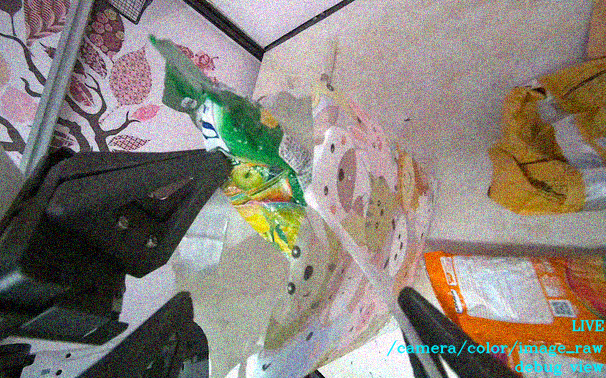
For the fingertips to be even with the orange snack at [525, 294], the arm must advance 2.6 inches.
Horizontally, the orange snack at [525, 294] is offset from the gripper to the right.
